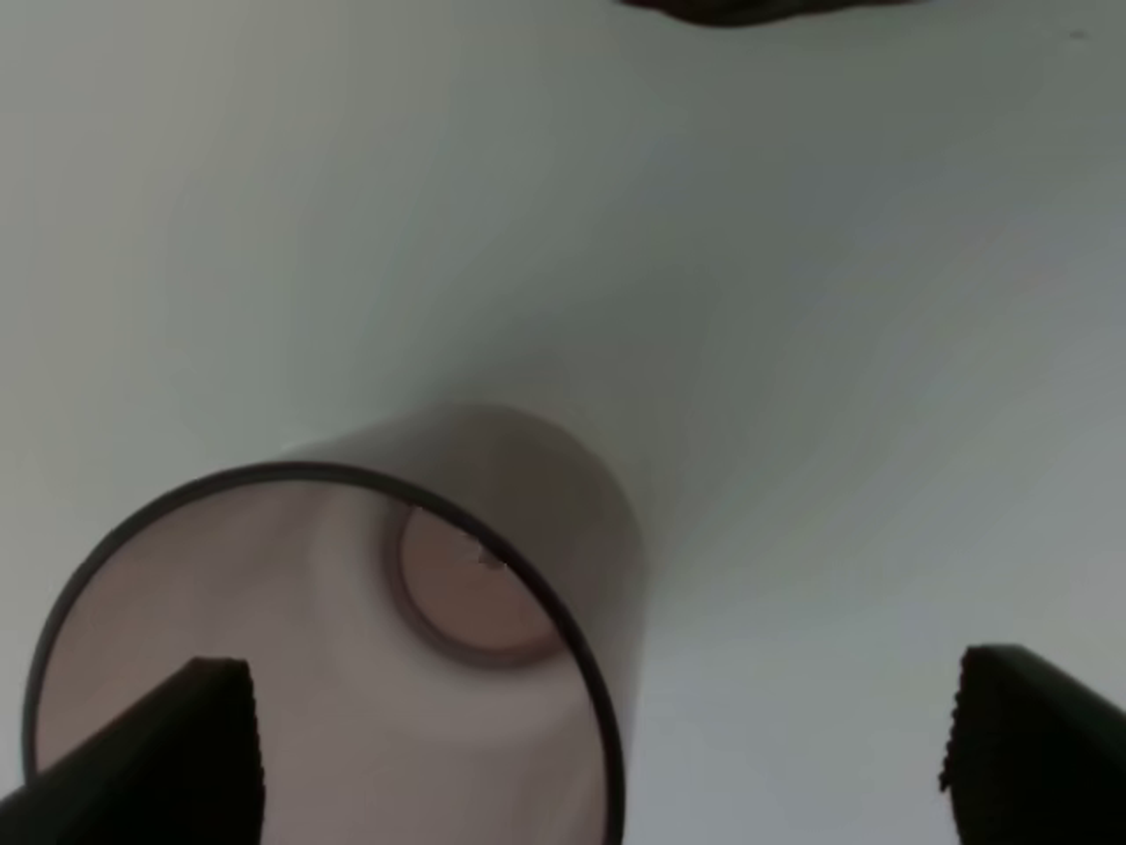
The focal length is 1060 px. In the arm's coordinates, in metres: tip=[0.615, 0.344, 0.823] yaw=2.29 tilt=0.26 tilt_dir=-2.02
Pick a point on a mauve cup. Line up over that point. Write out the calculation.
Mauve cup: at (424, 581)
Going straight down, the gripper lands at: (601, 689)
Offset right in the image ≈ -0.043 m
Offset up in the image ≈ -0.018 m (measured parallel to the ground, though from here the point appears above the landing spot)
Image right, in the arm's axes = (cos(yaw), sin(yaw)) = (cos(2.29), sin(2.29)) = (-0.659, 0.752)
Image up, in the arm's axes = (-sin(yaw), cos(yaw)) = (-0.752, -0.659)
Move = offset right * image right + offset up * image up = -0.043 * (-0.659, 0.752) + (-0.018) * (-0.752, -0.659) = (0.042, -0.020) m
Goal = tip + move = (0.615, 0.344) + (0.042, -0.020) = (0.657, 0.324) m
Length of the move = sqrt(0.042^2 + (-0.020)^2) = 0.047 m
Lined up before the move (within 0.02 m)? 0.047 >= 0.02, so no
